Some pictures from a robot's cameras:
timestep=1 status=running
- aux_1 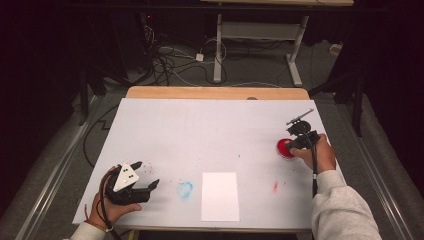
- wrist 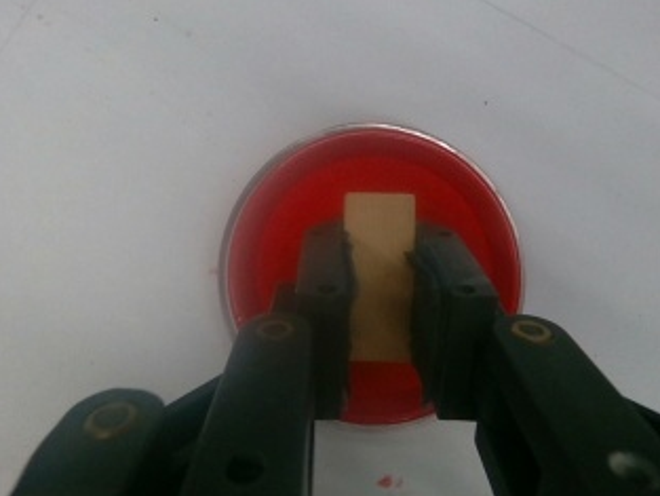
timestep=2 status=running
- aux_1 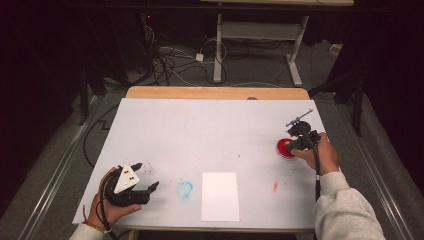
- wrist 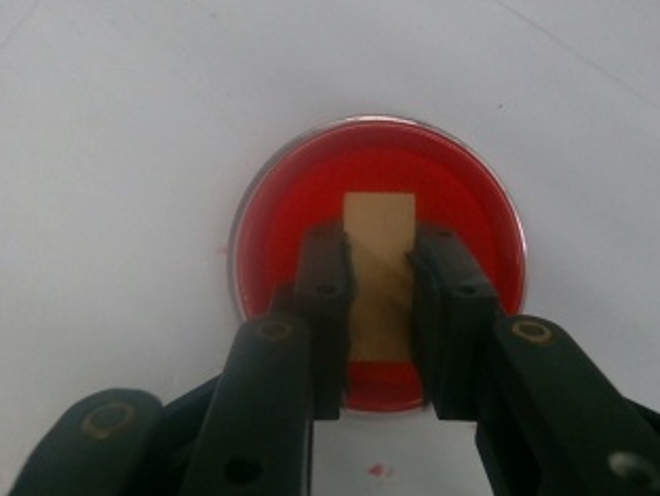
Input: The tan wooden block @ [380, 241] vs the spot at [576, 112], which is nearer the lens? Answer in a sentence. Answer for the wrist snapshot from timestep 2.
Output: In the depth comparison of the tan wooden block @ [380, 241] and the spot at [576, 112], the closer one is the tan wooden block @ [380, 241].
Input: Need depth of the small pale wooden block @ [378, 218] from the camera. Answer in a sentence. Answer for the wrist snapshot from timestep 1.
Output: By my estimate, the small pale wooden block @ [378, 218] is 0.091 m from the camera.
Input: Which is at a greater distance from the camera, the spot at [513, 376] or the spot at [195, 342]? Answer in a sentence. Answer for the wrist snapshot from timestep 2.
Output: Of the spot at [513, 376] and the spot at [195, 342], the one with the larger depth is the spot at [195, 342].
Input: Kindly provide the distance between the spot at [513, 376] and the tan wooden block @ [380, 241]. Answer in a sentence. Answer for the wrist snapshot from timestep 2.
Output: distance from the spot at [513, 376] to the tan wooden block @ [380, 241] is roughly 0.037 m
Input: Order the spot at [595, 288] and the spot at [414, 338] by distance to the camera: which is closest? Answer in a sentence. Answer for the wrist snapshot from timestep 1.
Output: Of the spot at [595, 288] and the spot at [414, 338], the lower depth value goes to the spot at [414, 338].
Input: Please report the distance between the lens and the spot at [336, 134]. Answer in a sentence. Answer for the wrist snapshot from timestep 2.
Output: The z-distance from the camera to the spot at [336, 134] is 0.119 m.
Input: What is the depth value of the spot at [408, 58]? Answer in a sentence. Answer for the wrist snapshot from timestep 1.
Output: Looking through the camera, the spot at [408, 58] is about 0.138 m away.
